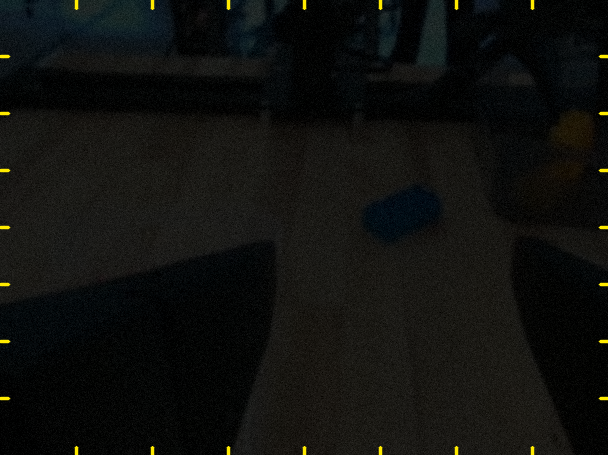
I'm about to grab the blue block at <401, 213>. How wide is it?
Approximately 37 mm

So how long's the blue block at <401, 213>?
Approximately 71 mm

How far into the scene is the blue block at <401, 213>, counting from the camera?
Approximately 438 mm

